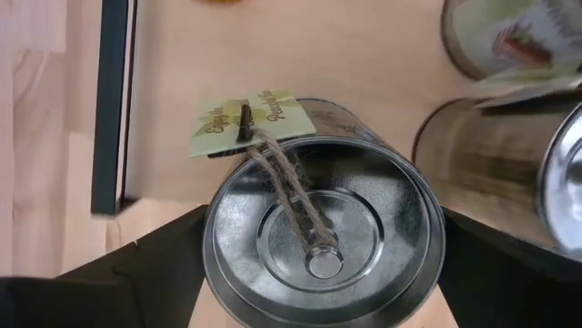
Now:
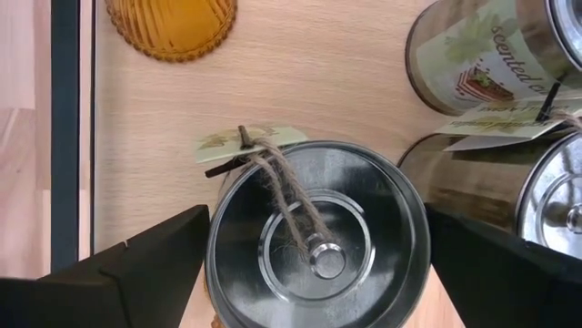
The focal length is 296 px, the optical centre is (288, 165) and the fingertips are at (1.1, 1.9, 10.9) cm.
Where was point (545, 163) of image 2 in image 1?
[576, 116]
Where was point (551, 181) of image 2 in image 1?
[580, 136]
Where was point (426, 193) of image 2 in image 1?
[447, 158]
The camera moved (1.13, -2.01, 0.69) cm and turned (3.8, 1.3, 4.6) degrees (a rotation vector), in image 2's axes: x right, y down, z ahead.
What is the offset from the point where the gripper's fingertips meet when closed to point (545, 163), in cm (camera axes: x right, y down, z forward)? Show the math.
Same point in image 1: (576, 116)
Lens distortion: small
Without the rotation = (576, 116) rotated by (-3.8, -1.3, -4.6) degrees = (556, 115)
Parallax in y = 115 − 163 = -48 px
Pixels from centre = 115 − 165 = -50 px
Depth = (focal length × move down − pixels from centre × move ahead) ÷ parallax = (296 × (-2.01) − (-50) × 0.69) ÷ (-48) = (-594.96 − (-34.5)) ÷ (-48) = -560.46 ÷ (-48) = 11.7 cm
Right of the camera = (x − centre x) × depth ÷ focal length = (545 − 288) × 11.7 ÷ 296 = 10.2 cm
Down from the camera = (y − centre y) × depth ÷ focal length = (163 − 165) × 11.7 ÷ 296 = -0.1 cm
Offset = (right, down, depth) − fingertips = (10.2, -0.1, 11.7) − (1.1, 1.9, 10.9) = (9.1, -2.0, 0.8) cm
Is that point where the fingertips would close? no
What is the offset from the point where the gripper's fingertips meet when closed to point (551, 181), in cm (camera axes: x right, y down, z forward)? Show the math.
Same point in image 1: (580, 136)
Lens distortion: small
Without the rotation = (580, 136) rotated by (-3.8, -1.3, -4.6) degrees = (563, 134)
Parallax in y = 134 − 181 = -47 px
Pixels from centre = 134 − 165 = -31 px
Depth = (focal length × move down − pixels from centre × move ahead) ÷ parallax = (296 × (-2.01) − (-31) × 0.69) ÷ (-47) = (-594.96 − (-21.39)) ÷ (-47) = -573.57 ÷ (-47) = 12.2 cm
Right of the camera ≈ 11.0 cm
Down from the camera ≈ 0.7 cm
Offset = (right, down, depth) − fingertips = (11.0, 0.7, 12.2) − (1.1, 1.9, 10.9) = (9.9, -1.2, 1.3) cm
Is that point where the fingertips would close? no
